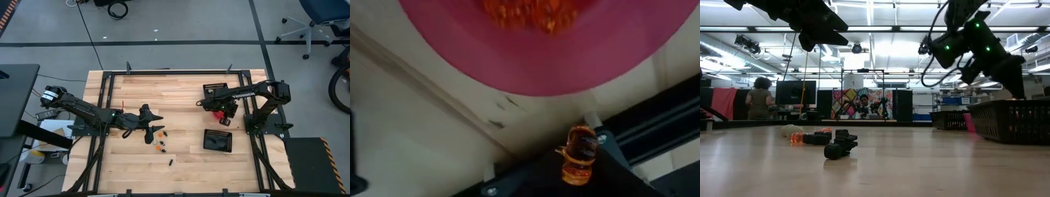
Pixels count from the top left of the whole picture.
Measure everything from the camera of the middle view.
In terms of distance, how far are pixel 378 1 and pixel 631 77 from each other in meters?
0.165

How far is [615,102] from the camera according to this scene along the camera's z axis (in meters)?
0.209

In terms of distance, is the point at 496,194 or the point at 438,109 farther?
the point at 496,194

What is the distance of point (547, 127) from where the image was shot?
216 mm

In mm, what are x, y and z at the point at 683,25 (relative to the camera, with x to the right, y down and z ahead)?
(107, -49, 167)

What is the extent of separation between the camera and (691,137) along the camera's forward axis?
23.5 centimetres

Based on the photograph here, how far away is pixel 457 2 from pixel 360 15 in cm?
4.5

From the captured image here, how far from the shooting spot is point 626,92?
0.202 m

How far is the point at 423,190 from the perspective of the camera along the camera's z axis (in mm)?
245

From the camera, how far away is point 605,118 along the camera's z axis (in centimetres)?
22.1

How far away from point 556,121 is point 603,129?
0.042 meters

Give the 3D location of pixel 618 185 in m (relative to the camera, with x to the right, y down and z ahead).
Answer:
(0.026, 0.024, 0.068)

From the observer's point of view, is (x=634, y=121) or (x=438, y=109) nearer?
(x=438, y=109)

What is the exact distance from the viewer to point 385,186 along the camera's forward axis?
230 mm

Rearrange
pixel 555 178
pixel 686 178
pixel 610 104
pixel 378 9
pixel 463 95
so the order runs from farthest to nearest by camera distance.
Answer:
pixel 686 178, pixel 610 104, pixel 463 95, pixel 378 9, pixel 555 178

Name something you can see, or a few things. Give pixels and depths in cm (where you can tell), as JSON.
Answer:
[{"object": "orange trinket", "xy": [578, 155], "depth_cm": 9.2}, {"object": "pink bowl", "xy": [553, 44]}]

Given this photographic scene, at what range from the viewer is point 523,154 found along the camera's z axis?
0.236 metres
